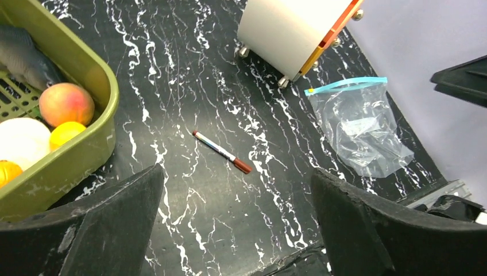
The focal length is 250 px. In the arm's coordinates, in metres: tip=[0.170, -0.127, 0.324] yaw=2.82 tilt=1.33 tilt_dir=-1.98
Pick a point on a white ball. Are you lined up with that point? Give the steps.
White ball: pixel (20, 141)
Spot straight below the gripper: (179, 227)
Offset right in the picture ≈ -0.240 m
Offset up in the picture ≈ 0.100 m
Picture right, in the arm's axes = (cos(yaw), sin(yaw)) = (cos(2.82), sin(2.82)) = (-0.949, 0.316)
Picture up, in the arm's axes = (-sin(yaw), cos(yaw)) = (-0.316, -0.949)
Move = offset right * picture right + offset up * picture up = -0.240 * (-0.949, 0.316) + 0.100 * (-0.316, -0.949) = (0.196, -0.171) m
Target = tip + move = (0.170, -0.127) + (0.196, -0.171) = (0.366, -0.298) m
Length of the move = sqrt(0.196^2 + (-0.171)^2) = 0.260 m
Lined up (within 0.02 m)? 0.260 >= 0.02, so no
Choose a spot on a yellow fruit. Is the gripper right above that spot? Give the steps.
Yellow fruit: pixel (66, 132)
Spot straight below the gripper: (179, 227)
Offset right in the picture ≈ -0.176 m
Offset up in the picture ≈ 0.109 m
Picture right, in the arm's axes = (cos(yaw), sin(yaw)) = (cos(2.82), sin(2.82)) = (-0.949, 0.316)
Picture up, in the arm's axes = (-sin(yaw), cos(yaw)) = (-0.316, -0.949)
Move = offset right * picture right + offset up * picture up = -0.176 * (-0.949, 0.316) + 0.109 * (-0.316, -0.949) = (0.133, -0.159) m
Target = tip + move = (0.170, -0.127) + (0.133, -0.159) = (0.303, -0.286) m
Length of the move = sqrt(0.133^2 + (-0.159)^2) = 0.207 m
Lined up (within 0.02 m)? 0.207 >= 0.02, so no
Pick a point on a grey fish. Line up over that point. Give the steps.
Grey fish: pixel (23, 57)
Spot straight below the gripper: (179, 227)
Offset right in the picture ≈ -0.280 m
Offset up in the picture ≈ 0.241 m
Picture right, in the arm's axes = (cos(yaw), sin(yaw)) = (cos(2.82), sin(2.82)) = (-0.949, 0.316)
Picture up, in the arm's axes = (-sin(yaw), cos(yaw)) = (-0.316, -0.949)
Move = offset right * picture right + offset up * picture up = -0.280 * (-0.949, 0.316) + 0.241 * (-0.316, -0.949) = (0.190, -0.317) m
Target = tip + move = (0.170, -0.127) + (0.190, -0.317) = (0.360, -0.444) m
Length of the move = sqrt(0.190^2 + (-0.317)^2) = 0.370 m
Lined up to begin with (within 0.02 m)? 0.370 >= 0.02, so no
